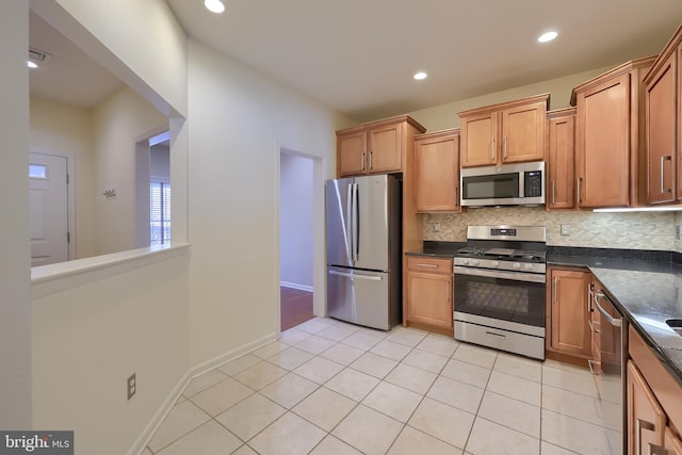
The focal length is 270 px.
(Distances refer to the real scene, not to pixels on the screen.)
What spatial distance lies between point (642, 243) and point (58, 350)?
159 inches

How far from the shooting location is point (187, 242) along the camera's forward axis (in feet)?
7.14

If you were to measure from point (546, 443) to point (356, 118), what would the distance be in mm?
3955

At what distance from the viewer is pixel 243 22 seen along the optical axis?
80.2 inches

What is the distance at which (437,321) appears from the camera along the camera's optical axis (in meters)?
3.04

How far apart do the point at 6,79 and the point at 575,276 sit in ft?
11.0

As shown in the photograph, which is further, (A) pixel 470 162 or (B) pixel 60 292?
(A) pixel 470 162

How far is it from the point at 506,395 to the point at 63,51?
4.57 metres

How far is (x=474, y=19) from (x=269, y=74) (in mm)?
1880

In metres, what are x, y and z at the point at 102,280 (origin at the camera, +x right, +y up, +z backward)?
(-1.14, -0.26, -1.31)

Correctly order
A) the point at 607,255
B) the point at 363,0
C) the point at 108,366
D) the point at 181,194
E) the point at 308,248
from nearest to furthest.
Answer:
1. the point at 108,366
2. the point at 363,0
3. the point at 181,194
4. the point at 607,255
5. the point at 308,248

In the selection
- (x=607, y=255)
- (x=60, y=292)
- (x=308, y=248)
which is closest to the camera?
(x=60, y=292)

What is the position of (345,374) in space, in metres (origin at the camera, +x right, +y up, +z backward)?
(0.04, -1.23, -2.28)

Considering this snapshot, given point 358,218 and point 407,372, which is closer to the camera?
point 407,372

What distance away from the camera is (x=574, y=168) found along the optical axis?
248cm

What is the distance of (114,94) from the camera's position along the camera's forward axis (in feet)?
10.6

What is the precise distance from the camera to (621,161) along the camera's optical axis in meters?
2.11

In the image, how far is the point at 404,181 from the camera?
3.25 metres

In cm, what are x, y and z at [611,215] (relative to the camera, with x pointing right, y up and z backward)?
(255, 11, -257)

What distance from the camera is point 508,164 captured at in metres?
2.74

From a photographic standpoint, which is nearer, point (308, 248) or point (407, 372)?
point (407, 372)

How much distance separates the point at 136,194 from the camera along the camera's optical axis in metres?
3.00

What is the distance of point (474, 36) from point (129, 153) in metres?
3.58
